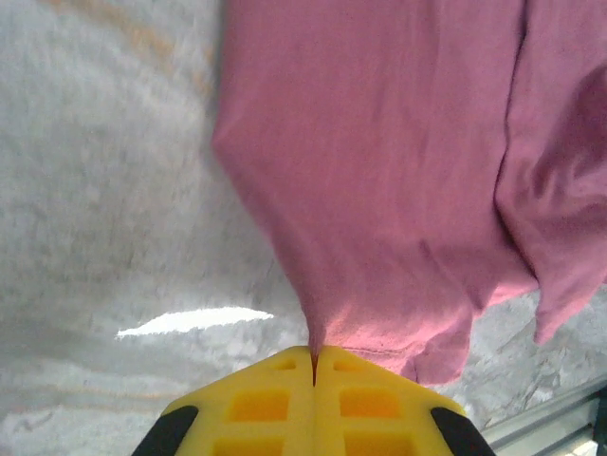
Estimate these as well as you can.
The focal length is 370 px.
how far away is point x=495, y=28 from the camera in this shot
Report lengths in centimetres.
18.2 cm
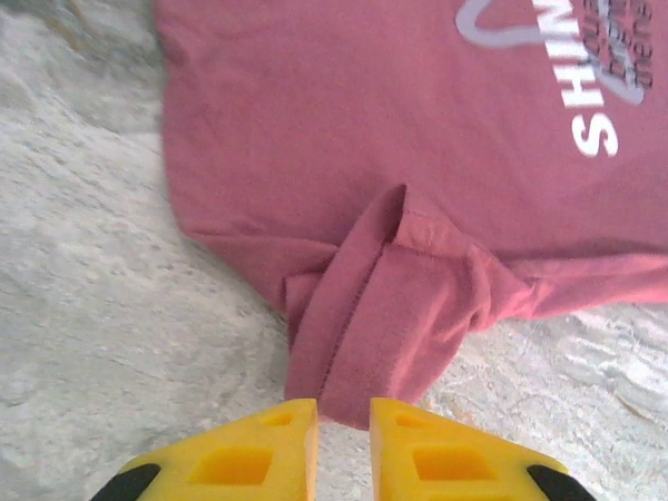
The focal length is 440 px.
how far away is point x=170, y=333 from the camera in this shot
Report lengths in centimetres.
17.6 cm
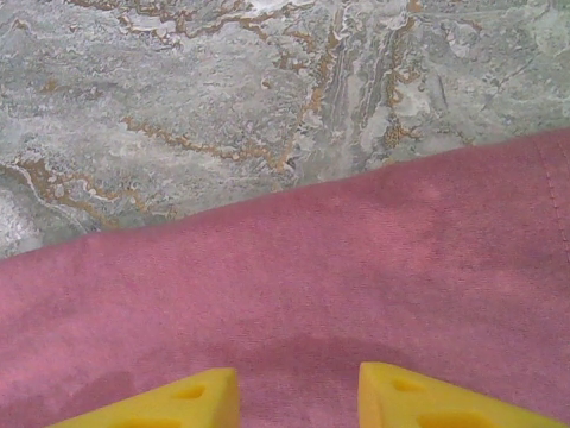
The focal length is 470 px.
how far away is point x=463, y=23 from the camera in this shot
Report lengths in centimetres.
16.2 cm
